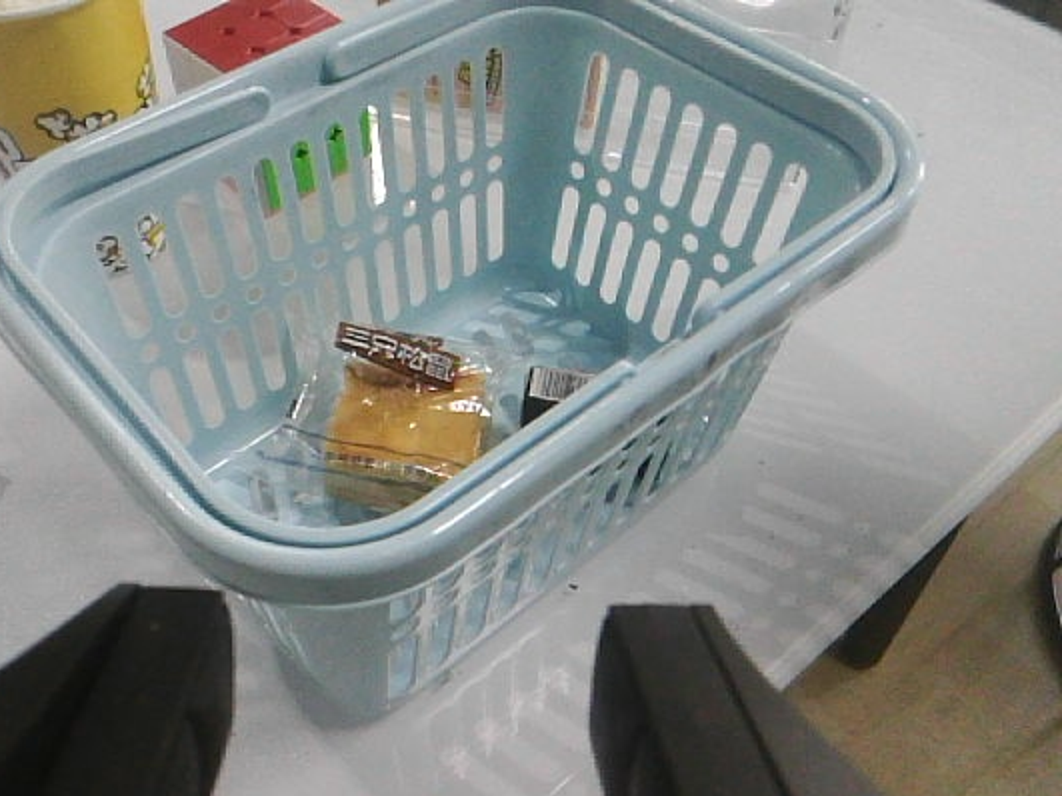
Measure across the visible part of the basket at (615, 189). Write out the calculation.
Actual size ≈ 25.9 cm
Edge pixels: (296, 46), (669, 487)
Size in the image = sqrt((669 - 296)^2 + (487 - 46)^2) = 578 px
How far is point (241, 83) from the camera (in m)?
0.40
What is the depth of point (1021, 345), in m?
0.56
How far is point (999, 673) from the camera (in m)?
1.24
